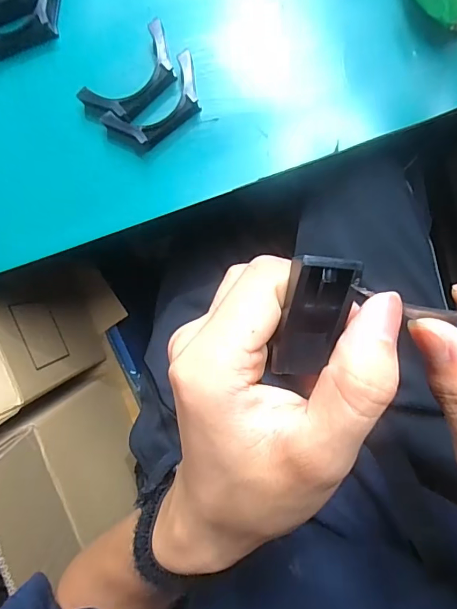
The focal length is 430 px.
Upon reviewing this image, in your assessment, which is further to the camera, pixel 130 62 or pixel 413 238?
pixel 413 238

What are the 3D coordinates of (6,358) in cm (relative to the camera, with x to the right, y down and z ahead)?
(-25.3, 6.2, 48.7)

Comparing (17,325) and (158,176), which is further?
(17,325)

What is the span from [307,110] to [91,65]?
0.198 metres

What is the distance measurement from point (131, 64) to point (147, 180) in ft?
0.332

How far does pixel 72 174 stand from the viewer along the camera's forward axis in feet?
1.291

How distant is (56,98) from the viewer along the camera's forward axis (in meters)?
0.385

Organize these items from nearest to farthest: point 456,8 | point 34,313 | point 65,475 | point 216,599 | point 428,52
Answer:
1. point 216,599
2. point 456,8
3. point 428,52
4. point 65,475
5. point 34,313

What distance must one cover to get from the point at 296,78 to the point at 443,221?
2.069 feet

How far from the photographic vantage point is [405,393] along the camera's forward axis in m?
0.399

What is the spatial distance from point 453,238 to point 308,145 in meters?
0.634

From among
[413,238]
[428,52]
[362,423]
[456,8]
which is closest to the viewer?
[362,423]

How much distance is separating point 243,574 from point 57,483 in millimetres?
287

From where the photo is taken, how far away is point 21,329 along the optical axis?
0.539 metres

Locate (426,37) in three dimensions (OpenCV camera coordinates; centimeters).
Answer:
(16.9, -22.8, 36.5)

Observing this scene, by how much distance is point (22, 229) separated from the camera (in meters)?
0.396

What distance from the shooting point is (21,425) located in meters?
0.478

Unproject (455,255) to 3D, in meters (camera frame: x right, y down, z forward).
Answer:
(0.469, -0.100, 0.883)

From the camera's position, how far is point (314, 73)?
0.375 metres

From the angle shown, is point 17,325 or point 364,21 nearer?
point 364,21

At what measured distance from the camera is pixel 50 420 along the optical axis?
511 millimetres

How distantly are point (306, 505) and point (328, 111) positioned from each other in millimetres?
334

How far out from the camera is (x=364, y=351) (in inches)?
5.12
